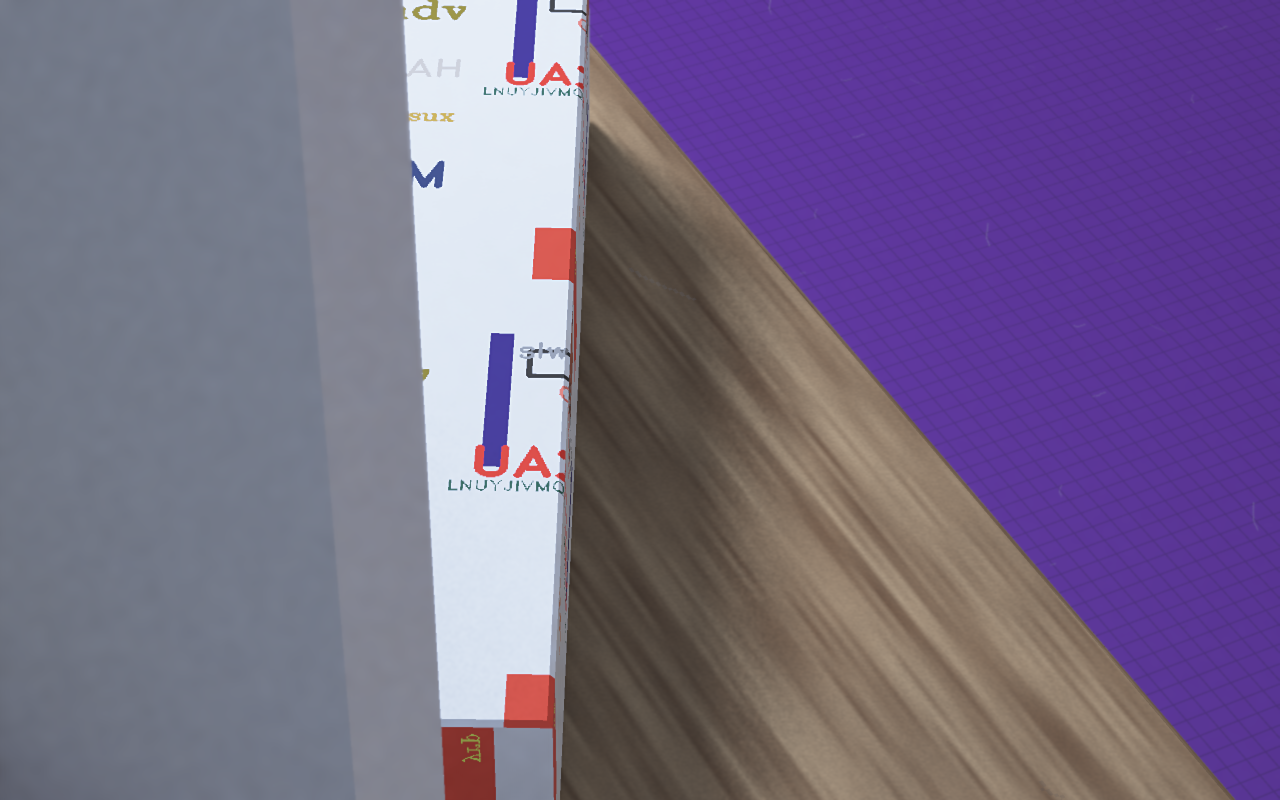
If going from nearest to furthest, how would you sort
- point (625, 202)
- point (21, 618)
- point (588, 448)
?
point (21, 618), point (588, 448), point (625, 202)

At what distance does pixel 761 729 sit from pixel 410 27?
0.513 ft

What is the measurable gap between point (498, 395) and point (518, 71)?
0.089m

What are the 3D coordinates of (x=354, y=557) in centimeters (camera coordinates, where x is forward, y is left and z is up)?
(25.3, 2.4, -1.3)

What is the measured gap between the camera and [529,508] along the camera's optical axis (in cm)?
45.5

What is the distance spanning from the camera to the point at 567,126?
529 mm

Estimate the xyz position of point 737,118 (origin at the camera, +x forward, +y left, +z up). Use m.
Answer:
(2.081, -0.068, 0.196)

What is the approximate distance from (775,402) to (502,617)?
11.0 centimetres

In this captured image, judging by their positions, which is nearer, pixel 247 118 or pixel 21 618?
pixel 247 118

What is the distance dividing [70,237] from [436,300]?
0.245m

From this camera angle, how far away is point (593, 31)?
7.089ft

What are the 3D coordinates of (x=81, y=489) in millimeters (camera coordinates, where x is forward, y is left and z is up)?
(269, 50, -8)

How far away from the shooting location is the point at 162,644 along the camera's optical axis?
27.6cm

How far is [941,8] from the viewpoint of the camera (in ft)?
7.174

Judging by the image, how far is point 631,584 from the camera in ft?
1.635

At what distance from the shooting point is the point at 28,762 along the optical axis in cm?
30.6

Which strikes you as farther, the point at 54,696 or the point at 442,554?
the point at 442,554

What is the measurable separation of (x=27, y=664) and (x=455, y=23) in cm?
27.7

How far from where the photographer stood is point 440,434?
468 millimetres

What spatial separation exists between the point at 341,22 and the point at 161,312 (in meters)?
0.037

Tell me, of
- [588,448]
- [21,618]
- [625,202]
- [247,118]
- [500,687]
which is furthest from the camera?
[625,202]

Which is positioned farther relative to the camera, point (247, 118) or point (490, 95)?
point (490, 95)

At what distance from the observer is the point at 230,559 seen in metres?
0.260
